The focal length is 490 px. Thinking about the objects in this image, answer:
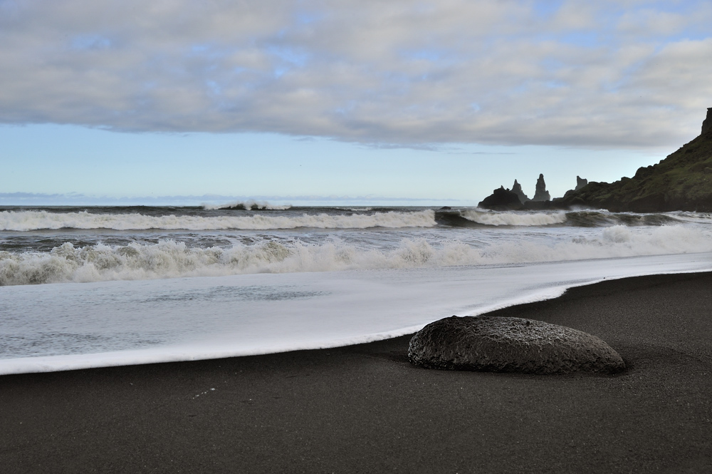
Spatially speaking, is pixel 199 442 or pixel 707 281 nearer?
pixel 199 442

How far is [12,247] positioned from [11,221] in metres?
10.4

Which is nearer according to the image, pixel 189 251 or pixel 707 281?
pixel 707 281

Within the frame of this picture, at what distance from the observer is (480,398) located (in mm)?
2812

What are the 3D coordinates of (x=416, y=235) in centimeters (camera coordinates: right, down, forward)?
(228, -5, 1825)

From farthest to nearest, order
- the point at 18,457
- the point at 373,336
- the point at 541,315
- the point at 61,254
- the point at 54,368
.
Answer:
the point at 61,254, the point at 541,315, the point at 373,336, the point at 54,368, the point at 18,457

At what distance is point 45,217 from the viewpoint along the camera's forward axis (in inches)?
878

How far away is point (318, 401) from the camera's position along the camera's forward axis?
2.81 meters

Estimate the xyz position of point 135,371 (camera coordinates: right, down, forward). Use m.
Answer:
(-1.51, 0.92, 3.34)

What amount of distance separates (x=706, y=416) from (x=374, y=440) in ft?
5.72

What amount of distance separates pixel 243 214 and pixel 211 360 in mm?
33442

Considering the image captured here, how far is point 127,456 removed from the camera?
7.08 ft

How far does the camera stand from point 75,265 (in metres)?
9.12

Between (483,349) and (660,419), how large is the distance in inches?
45.1

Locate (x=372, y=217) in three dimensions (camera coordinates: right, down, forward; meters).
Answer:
(0.93, -1.11, 28.23)

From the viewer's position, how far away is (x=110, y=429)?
243 centimetres

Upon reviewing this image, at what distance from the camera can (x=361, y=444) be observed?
2.25m

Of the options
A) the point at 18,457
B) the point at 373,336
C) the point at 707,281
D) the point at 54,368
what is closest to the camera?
the point at 18,457

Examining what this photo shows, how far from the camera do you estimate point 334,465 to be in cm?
207

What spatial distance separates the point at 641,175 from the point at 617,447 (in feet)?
286

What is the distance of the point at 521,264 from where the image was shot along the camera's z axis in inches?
442

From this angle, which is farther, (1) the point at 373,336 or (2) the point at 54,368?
(1) the point at 373,336

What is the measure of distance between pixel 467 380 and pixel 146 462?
1.93 meters
